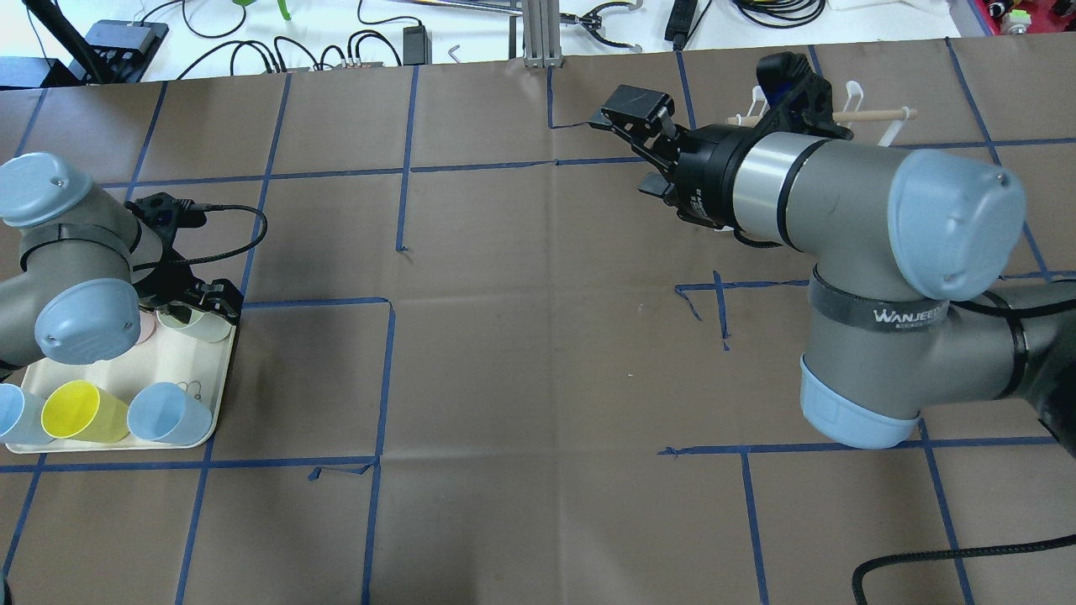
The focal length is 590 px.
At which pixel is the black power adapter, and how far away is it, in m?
(417, 40), 1.216 m
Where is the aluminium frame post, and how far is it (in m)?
(542, 49), 1.029 m
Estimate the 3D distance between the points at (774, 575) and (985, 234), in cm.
55.4
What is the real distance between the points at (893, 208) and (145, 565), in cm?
91.4
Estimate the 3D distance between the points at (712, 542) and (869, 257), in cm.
51.7
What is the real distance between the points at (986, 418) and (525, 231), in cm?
68.7
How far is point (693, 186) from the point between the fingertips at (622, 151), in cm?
14.3
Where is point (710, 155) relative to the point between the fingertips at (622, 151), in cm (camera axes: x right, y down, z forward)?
4.5, 3.8, -13.8
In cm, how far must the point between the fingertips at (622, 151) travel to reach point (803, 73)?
18.1
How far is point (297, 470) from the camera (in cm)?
79.8
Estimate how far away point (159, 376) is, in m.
0.86
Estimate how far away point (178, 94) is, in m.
1.10
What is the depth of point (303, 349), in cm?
87.0
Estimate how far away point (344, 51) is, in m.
1.19
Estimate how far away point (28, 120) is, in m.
1.09
